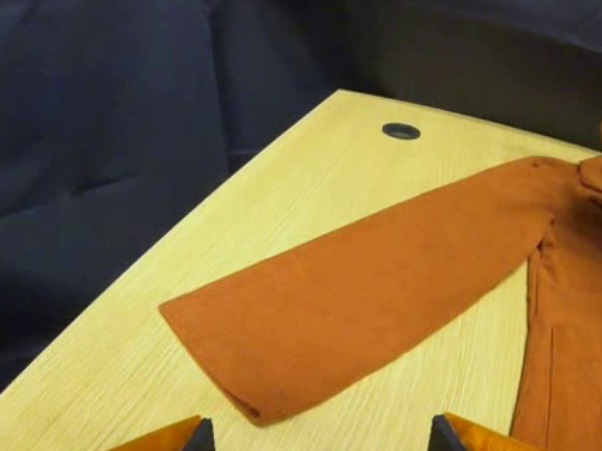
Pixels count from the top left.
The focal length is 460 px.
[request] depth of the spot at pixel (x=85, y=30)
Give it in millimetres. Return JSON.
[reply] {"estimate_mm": 555}
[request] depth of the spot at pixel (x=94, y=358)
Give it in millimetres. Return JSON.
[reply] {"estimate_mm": 254}
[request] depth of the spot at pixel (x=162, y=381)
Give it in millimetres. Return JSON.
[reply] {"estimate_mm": 245}
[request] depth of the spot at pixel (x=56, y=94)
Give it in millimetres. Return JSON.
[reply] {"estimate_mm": 589}
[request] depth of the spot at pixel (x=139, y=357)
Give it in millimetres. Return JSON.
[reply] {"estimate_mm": 259}
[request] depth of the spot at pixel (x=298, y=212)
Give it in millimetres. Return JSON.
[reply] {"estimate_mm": 414}
